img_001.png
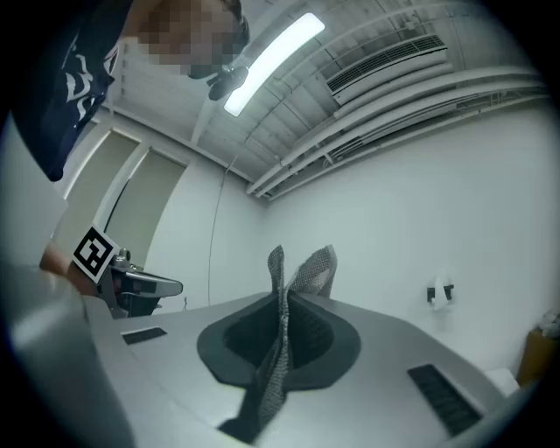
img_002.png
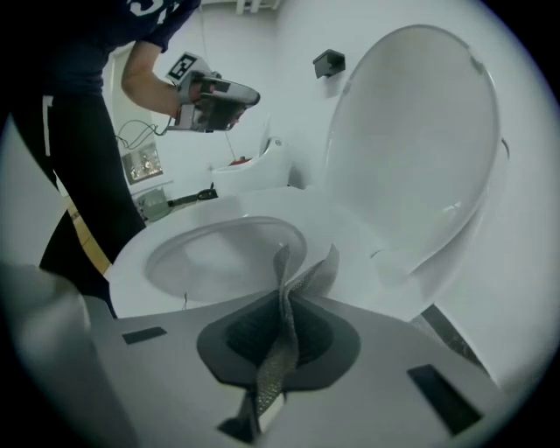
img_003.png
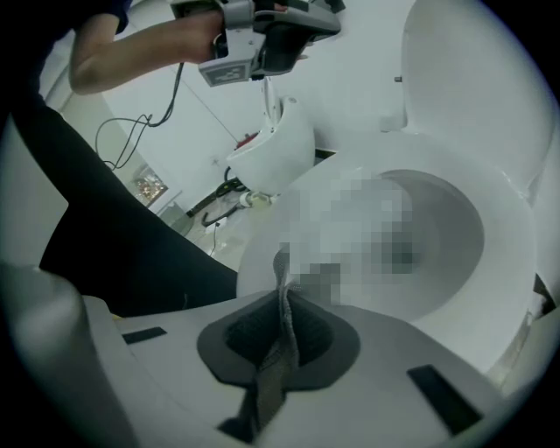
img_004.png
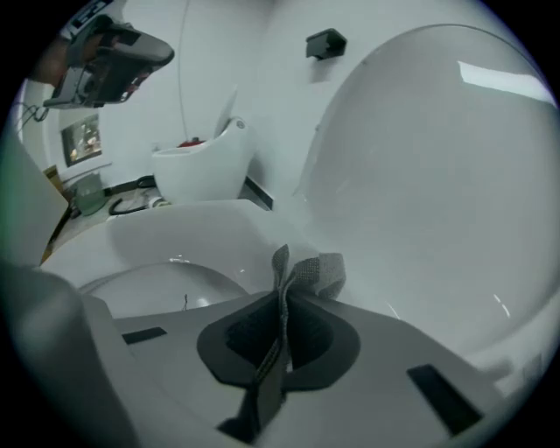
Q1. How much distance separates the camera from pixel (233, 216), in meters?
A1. Looks like 0.16 meters.

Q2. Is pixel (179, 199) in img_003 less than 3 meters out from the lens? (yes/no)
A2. yes

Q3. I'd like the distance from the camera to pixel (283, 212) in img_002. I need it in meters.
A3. Depth: 0.30 meters.

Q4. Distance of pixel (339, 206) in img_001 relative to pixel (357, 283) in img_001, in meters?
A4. 0.88 meters

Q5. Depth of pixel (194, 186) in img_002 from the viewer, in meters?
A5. Approximately 1.53 meters.

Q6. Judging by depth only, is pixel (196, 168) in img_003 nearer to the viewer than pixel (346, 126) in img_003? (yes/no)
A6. no

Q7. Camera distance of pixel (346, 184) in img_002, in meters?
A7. I'd say 0.29 meters.

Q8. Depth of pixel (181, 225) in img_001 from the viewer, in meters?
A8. Pixel (181, 225) in img_001 sits about 1.64 meters away.

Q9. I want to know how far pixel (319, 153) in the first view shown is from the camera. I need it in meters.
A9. 1.51 meters from the camera.

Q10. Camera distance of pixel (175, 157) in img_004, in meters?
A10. Somewhere near 0.56 meters.

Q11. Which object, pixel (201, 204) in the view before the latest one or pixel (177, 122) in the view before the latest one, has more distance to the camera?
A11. Pixel (201, 204) in the view before the latest one is the farther one.

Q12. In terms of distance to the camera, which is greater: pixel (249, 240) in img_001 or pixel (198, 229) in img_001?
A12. Pixel (249, 240) in img_001 is more distant.

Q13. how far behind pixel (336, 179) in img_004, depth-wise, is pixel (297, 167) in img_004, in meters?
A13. About 0.56 meters.

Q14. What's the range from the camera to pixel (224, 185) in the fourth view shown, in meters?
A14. Pixel (224, 185) in the fourth view shown sits about 0.80 meters away.

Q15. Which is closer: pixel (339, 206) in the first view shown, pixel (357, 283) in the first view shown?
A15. Pixel (357, 283) in the first view shown is the nearer one.

